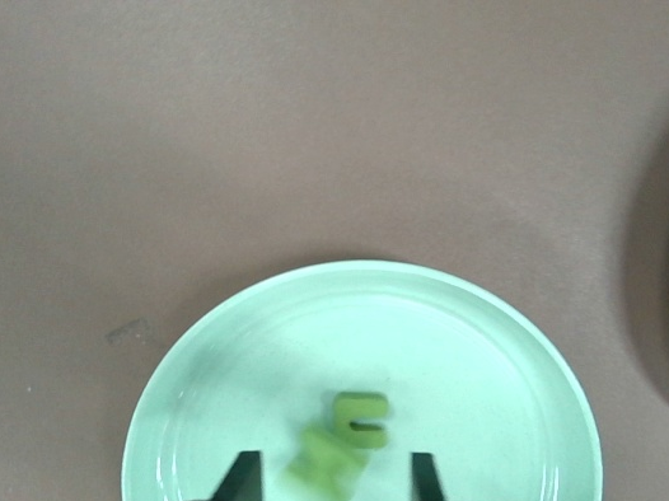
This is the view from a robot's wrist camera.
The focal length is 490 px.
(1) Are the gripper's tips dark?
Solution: Yes, the gripper's tips look dark.
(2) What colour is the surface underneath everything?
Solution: Brown
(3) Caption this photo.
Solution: A robot gripper hovers over small green pieces on a pale green dish.
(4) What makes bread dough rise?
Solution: Yeast
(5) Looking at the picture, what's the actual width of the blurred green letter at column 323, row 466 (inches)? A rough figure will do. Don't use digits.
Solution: One inch
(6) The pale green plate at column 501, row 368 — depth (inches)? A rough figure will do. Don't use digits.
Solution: Eight inches
